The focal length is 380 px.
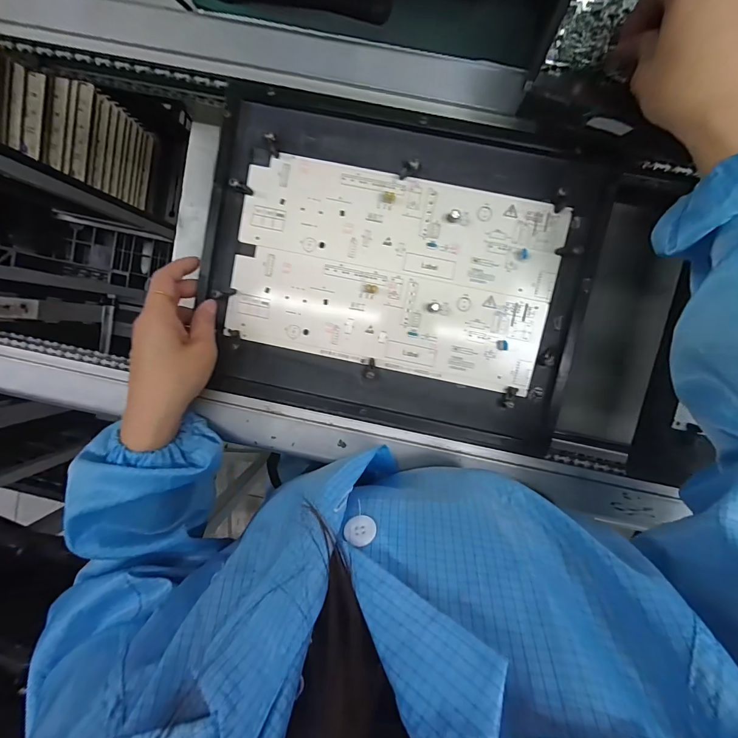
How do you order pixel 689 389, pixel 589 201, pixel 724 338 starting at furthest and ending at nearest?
pixel 589 201
pixel 689 389
pixel 724 338

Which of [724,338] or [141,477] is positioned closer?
[724,338]

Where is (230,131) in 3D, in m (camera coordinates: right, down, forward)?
(-0.123, -0.212, 0.337)

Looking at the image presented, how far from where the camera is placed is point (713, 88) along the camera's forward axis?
0.21m

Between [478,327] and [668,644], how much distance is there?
0.813 feet

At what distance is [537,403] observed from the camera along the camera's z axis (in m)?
0.35

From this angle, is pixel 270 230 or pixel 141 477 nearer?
pixel 141 477

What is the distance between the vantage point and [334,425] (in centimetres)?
36.6

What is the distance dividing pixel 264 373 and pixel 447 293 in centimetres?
19.1

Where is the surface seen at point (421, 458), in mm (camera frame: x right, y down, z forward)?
(50, 85, 361)

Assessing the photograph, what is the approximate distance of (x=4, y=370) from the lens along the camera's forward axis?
401mm

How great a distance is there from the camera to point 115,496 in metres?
0.28

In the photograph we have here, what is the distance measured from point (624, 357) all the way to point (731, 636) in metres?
0.32

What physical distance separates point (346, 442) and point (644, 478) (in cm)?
28.4

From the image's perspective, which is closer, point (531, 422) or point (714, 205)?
point (714, 205)

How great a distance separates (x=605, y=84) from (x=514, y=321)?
0.20 metres

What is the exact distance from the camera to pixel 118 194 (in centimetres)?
80.3

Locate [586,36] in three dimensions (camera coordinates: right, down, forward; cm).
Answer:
(16.7, -25.6, 29.1)

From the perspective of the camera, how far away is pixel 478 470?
11.39 inches

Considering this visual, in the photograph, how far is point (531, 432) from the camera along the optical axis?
1.162ft

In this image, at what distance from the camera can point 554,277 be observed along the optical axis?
34.3cm

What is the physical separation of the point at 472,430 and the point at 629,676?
21.0cm

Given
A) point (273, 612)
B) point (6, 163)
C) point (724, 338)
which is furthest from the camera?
point (6, 163)
